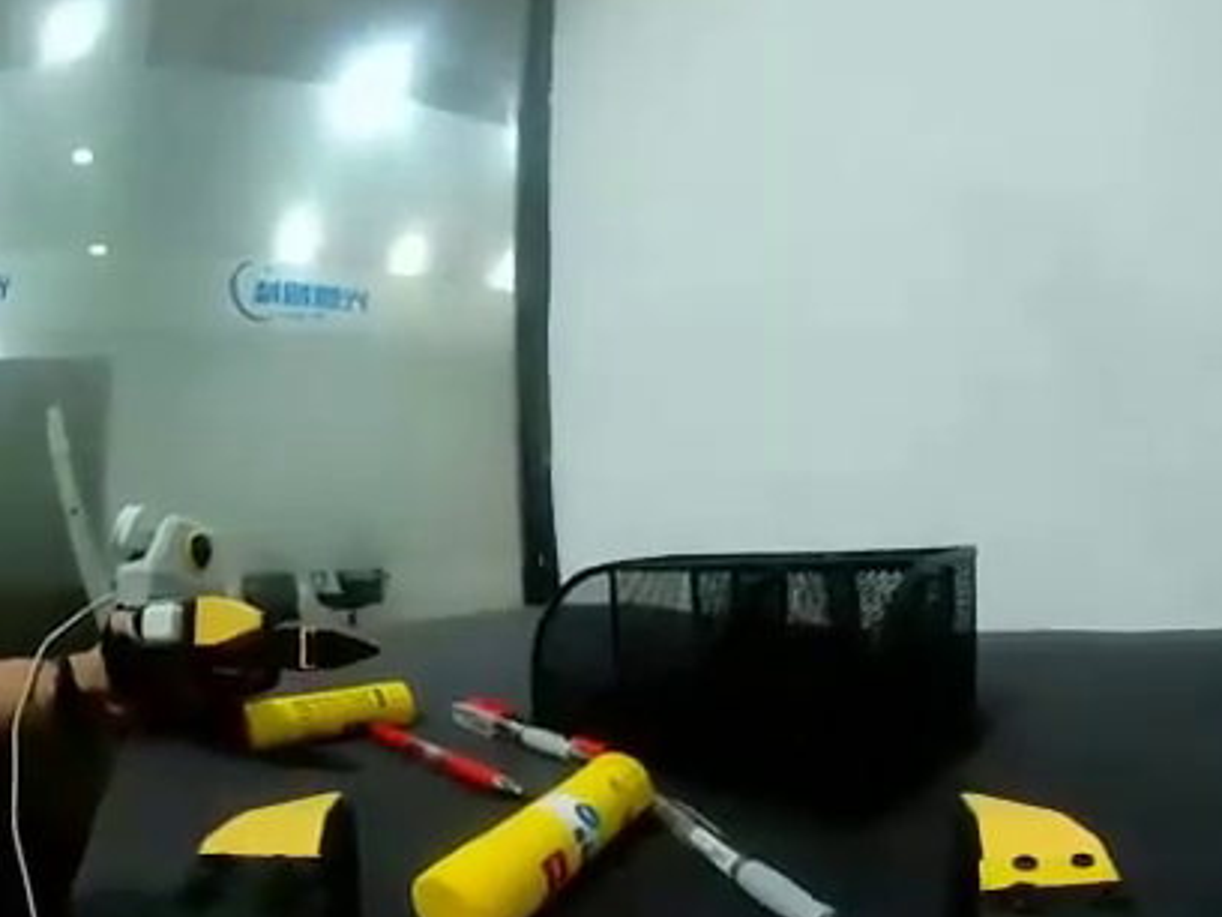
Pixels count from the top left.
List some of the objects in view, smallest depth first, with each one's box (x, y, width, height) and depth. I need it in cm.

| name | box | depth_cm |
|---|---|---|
| red pen | [365, 722, 159, 75] | 28.9 |
| yellow cylindrical tube | [243, 680, 173, 69] | 33.0 |
| red pen | [452, 698, 156, 63] | 37.1 |

